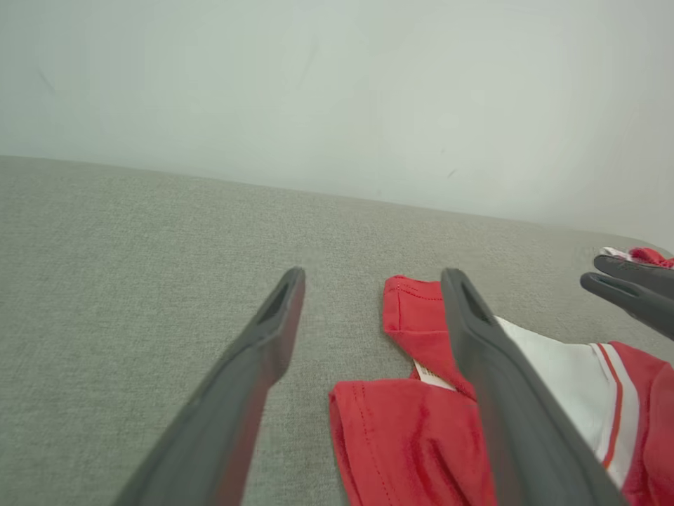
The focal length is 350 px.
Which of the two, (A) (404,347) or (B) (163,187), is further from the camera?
(B) (163,187)

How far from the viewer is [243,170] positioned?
1.670 ft

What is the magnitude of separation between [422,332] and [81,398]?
183mm

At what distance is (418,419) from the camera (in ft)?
0.589

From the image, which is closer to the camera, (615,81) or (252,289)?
(252,289)

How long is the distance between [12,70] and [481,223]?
57.9cm

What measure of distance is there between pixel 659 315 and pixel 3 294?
346mm

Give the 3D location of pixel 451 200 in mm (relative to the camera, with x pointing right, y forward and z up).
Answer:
(203, 592, 93)

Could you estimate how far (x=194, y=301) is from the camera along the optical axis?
224 mm

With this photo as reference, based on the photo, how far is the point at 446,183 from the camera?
56.7 cm

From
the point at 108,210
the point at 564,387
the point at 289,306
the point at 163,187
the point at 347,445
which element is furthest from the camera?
the point at 163,187

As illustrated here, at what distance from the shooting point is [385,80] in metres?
0.450

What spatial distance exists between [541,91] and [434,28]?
20.1 centimetres

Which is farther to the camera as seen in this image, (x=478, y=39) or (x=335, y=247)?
(x=478, y=39)

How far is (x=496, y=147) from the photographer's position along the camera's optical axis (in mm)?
535

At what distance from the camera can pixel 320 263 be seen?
0.275 metres

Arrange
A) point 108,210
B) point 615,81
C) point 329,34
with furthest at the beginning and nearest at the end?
point 615,81
point 329,34
point 108,210

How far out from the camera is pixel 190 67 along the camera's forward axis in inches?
16.42

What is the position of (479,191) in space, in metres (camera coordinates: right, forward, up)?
(0.253, 0.588, 0.109)

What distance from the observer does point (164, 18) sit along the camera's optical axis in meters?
0.383

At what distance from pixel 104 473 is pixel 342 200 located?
301mm

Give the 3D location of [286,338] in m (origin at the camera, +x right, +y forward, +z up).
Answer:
(-0.012, 0.087, -0.021)

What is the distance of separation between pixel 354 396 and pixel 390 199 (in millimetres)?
436
